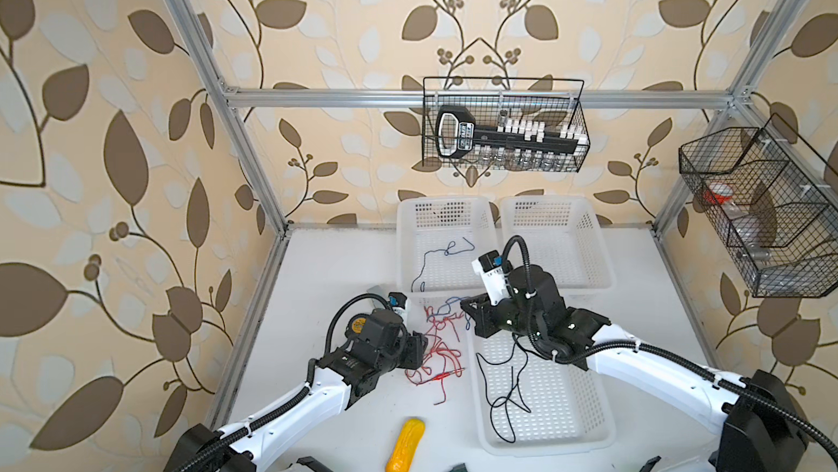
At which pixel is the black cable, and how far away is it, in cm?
(516, 439), 82.2 cm
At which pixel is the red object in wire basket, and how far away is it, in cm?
(722, 192), 81.6 cm
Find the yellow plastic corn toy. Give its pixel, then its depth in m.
(410, 437), 0.803 m
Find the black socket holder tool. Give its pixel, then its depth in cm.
(457, 132), 85.1 cm
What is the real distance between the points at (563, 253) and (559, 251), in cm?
1.4
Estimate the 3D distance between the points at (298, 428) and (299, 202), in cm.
84.6
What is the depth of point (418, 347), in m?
0.76
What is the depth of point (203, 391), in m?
0.90
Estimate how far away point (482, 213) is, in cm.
116.2
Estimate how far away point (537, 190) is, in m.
1.16
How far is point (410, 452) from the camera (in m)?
0.79
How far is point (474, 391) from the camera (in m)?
0.80
